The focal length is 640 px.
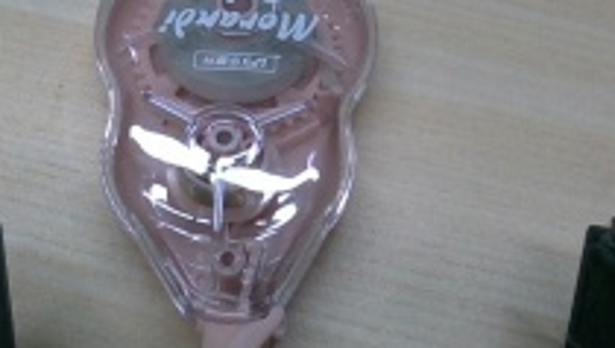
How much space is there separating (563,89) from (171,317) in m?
0.089

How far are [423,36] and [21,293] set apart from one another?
94 millimetres

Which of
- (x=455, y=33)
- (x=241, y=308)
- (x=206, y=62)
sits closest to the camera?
(x=241, y=308)

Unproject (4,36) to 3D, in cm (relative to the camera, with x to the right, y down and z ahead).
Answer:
(-6.3, -2.9, 12.7)

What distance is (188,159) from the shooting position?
0.339 feet

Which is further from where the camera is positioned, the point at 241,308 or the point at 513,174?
the point at 513,174

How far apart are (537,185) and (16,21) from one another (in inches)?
4.27

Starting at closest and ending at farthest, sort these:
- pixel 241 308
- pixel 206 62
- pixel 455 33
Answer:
pixel 241 308 → pixel 206 62 → pixel 455 33

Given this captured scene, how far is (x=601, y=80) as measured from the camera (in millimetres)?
136

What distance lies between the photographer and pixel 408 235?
0.371 ft

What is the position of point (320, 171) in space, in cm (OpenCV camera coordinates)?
(0.2, 0.0, 10.6)

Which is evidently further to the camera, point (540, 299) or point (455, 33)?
point (455, 33)

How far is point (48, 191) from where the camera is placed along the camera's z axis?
11.0 cm

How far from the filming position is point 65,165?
113 millimetres

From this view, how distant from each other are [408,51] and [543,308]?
5.7cm

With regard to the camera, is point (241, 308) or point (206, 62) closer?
point (241, 308)

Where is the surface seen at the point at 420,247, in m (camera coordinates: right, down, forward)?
(0.019, 0.013, 0.112)

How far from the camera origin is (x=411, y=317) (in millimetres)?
106

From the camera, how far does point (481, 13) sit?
5.60 inches

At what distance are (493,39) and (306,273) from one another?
66 mm

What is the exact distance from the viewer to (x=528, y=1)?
0.477 ft

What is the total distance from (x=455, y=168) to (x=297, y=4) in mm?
42

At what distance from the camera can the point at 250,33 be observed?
0.379ft
